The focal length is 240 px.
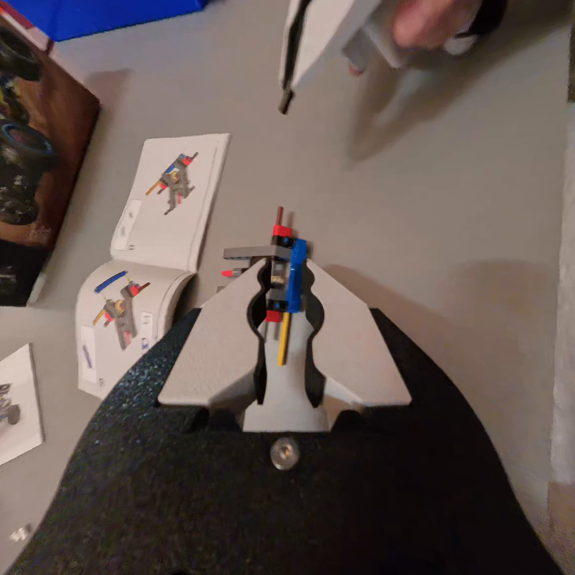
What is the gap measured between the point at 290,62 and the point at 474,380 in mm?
201

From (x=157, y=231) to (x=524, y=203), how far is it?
0.287 metres

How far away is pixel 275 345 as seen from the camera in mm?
184

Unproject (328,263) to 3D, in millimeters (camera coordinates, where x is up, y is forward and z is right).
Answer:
(18, 183, 31)

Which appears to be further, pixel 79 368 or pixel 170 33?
pixel 170 33

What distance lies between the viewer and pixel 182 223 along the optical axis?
0.745 feet

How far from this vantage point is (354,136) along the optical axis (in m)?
0.193

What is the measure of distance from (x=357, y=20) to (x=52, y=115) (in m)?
0.322

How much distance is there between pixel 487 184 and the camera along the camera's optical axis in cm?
16.0

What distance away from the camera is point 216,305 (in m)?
0.097

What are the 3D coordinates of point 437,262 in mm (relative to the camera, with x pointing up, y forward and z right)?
(17, 161, 101)

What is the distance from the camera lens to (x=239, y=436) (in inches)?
2.07

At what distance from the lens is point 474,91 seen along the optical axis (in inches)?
6.76

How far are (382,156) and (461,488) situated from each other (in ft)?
0.652

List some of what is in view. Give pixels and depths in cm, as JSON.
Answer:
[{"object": "open booklet", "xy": [155, 249], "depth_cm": 23.0}, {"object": "small lego assembly", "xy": [286, 273], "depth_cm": 18.3}, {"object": "grey table", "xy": [404, 202], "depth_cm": 17.4}]

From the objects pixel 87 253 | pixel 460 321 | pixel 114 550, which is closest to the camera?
pixel 114 550

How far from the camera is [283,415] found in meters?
0.175

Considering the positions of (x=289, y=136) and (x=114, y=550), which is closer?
(x=114, y=550)
